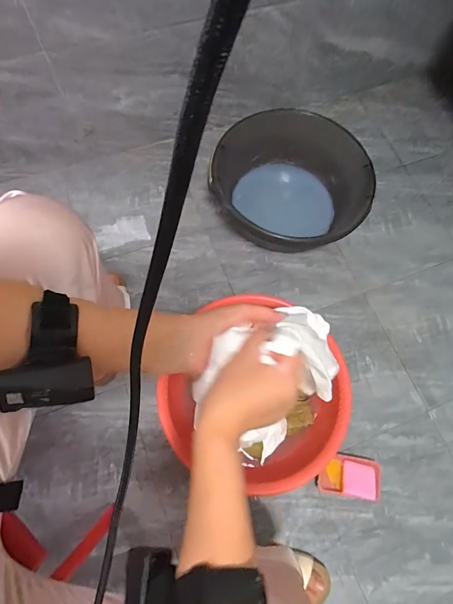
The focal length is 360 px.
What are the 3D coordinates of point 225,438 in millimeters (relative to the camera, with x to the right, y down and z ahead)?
(-1, 119, 313)

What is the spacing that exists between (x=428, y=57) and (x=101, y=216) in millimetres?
1208

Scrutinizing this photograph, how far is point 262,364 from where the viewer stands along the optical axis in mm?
333

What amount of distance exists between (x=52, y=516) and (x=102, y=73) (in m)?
1.034

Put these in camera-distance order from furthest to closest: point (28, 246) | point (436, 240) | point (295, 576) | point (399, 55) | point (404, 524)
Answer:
point (399, 55) > point (436, 240) > point (404, 524) > point (295, 576) > point (28, 246)

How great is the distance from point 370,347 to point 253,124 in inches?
26.30

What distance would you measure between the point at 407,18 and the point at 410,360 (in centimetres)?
99.7

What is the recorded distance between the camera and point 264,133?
0.996 m

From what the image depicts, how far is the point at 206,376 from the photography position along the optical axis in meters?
0.343

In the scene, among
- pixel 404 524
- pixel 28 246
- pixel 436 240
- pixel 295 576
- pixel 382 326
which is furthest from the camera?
pixel 436 240

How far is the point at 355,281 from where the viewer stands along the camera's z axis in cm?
94.5

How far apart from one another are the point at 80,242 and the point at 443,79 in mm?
1464

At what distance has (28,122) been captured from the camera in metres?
0.956

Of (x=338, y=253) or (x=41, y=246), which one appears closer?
(x=41, y=246)

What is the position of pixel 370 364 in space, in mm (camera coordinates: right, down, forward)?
(348, 150, 868)

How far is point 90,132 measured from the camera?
40.07 inches

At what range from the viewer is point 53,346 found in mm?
304

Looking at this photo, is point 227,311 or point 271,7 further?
point 271,7

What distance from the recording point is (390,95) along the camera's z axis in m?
1.258

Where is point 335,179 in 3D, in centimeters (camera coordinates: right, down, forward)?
(29.1, -32.6, 95.3)

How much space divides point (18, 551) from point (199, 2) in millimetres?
1107

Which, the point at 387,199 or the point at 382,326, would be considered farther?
the point at 387,199

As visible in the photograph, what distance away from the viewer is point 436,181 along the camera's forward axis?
110.0cm
